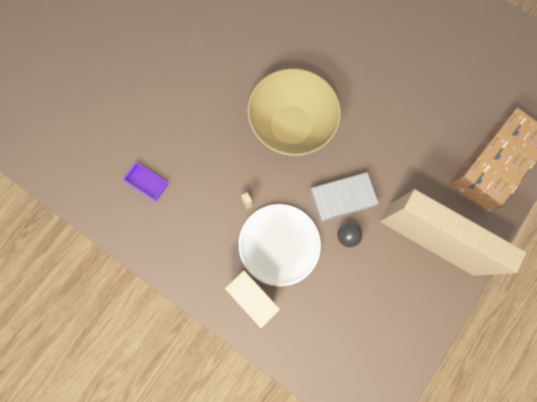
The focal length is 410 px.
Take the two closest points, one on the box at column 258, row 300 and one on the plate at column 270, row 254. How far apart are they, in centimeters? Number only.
0.7
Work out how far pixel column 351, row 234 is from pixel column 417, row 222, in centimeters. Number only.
10.7
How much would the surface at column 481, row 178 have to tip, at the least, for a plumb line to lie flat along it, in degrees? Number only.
90
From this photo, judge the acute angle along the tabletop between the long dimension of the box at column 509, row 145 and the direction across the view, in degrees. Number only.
50
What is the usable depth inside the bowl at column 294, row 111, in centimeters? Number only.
6.0
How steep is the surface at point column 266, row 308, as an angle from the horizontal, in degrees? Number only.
0
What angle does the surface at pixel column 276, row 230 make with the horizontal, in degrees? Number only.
0
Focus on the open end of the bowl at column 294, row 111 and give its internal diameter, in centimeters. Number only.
15.4
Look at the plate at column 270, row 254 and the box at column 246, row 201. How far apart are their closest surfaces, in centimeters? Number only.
1.5
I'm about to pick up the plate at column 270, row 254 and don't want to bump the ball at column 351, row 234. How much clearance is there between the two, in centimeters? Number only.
3.1
